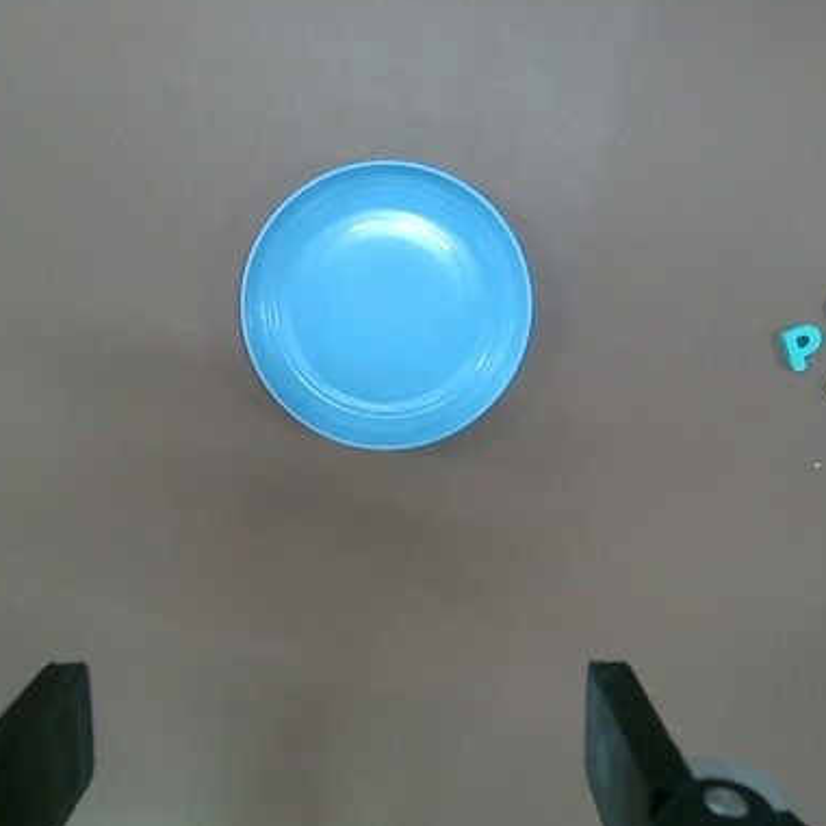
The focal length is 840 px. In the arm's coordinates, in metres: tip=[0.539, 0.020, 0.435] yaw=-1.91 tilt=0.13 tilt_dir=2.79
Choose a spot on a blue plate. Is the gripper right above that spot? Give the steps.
Blue plate: at (384, 276)
Spot straight below the gripper: (380, 318)
Error right in the picture ≈ 0.004 m
Error up in the picture ≈ 0.030 m
Picture right, in the arm's axes = (cos(yaw), sin(yaw)) = (cos(-1.91), sin(-1.91)) = (-0.333, -0.943)
Picture up, in the arm's axes = (-sin(yaw), cos(yaw)) = (0.943, -0.333)
Move = error right · picture right + error up · picture up = 0.004 · (-0.333, -0.943) + 0.030 · (0.943, -0.333) = (0.027, -0.014) m
Target = tip + move = (0.539, 0.020) + (0.027, -0.014) = (0.566, 0.006) m
Length of the move = √(0.027² + (-0.014)²) = 0.030 m
Lined up (within 0.02 m)? 0.030 ≥ 0.02, so no
